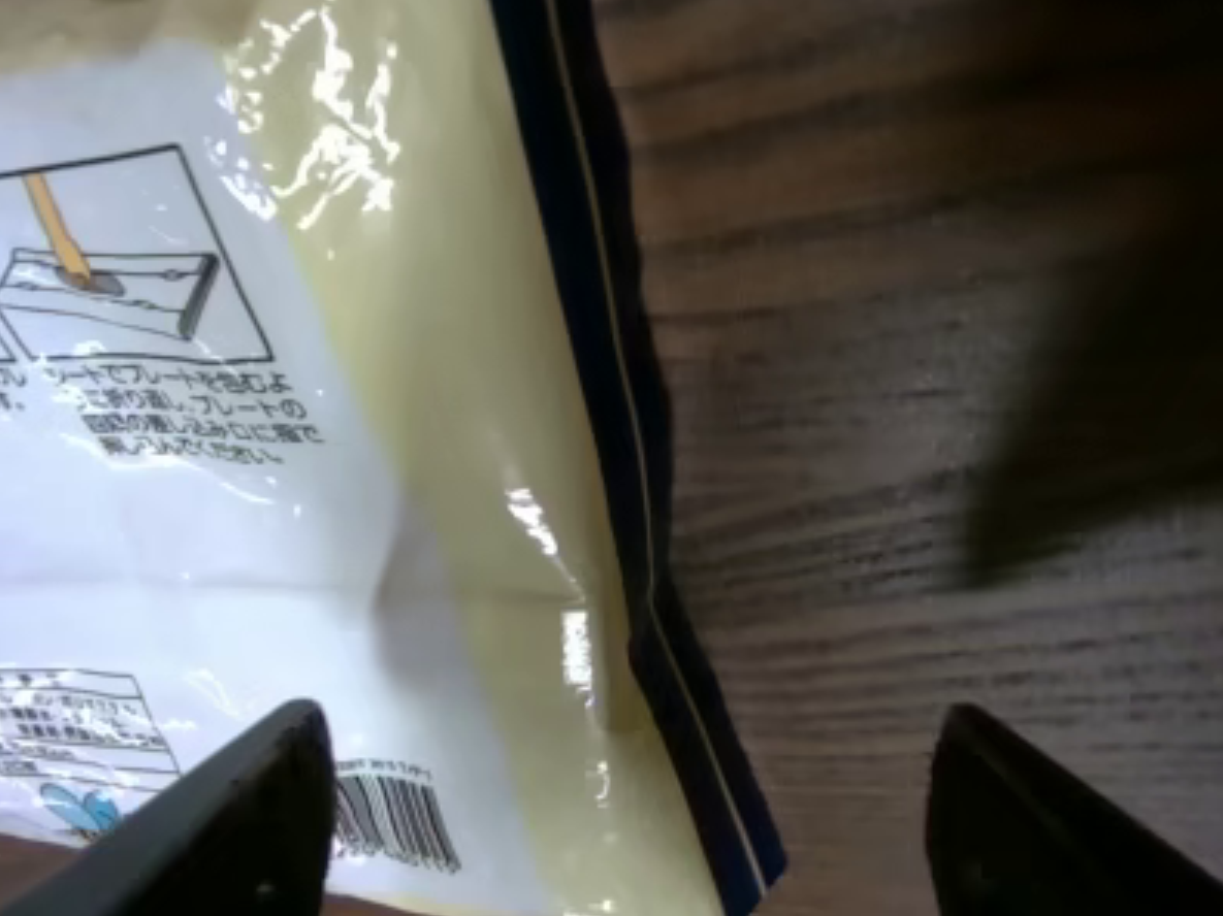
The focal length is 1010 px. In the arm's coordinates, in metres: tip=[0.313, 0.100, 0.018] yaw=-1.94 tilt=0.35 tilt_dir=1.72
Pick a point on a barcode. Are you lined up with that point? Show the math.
Barcode: pixel (391, 827)
Spot straight below the gripper: (643, 708)
Offset right in the picture ≈ -0.029 m
Offset up in the picture ≈ -0.027 m
Picture right, in the arm's axes = (cos(yaw), sin(yaw)) = (cos(-1.94), sin(-1.94)) = (-0.361, -0.933)
Picture up, in the arm's axes = (-sin(yaw), cos(yaw)) = (0.933, -0.361)
Move = offset right · picture right + offset up · picture up = -0.029 · (-0.361, -0.933) + (-0.027) · (0.933, -0.361) = (-0.015, 0.037) m
Goal = tip + move = (0.313, 0.100) + (-0.015, 0.037) = (0.298, 0.137) m
Length of the move = √((-0.015)² + 0.037²) = 0.040 m
Lined up (within 0.02 m)? 0.040 ≥ 0.02, so no
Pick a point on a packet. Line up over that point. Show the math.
Packet: pixel (156, 437)
Spot straight below the gripper: (643, 708)
Offset right in the picture ≈ -0.052 m
Offset up in the picture ≈ 0.022 m
Picture right, in the arm's axes = (cos(yaw), sin(yaw)) = (cos(-1.94), sin(-1.94)) = (-0.361, -0.933)
Picture up, in the arm's axes = (-sin(yaw), cos(yaw)) = (0.933, -0.361)
Move = offset right · picture right + offset up · picture up = -0.052 · (-0.361, -0.933) + 0.022 · (0.933, -0.361) = (0.039, 0.041) m
Goal = tip + move = (0.313, 0.100) + (0.039, 0.041) = (0.352, 0.141) m
Length of the move = √(0.039² + 0.041²) = 0.057 m
Lined up already (within 0.02 m)? 0.057 ≥ 0.02, so no
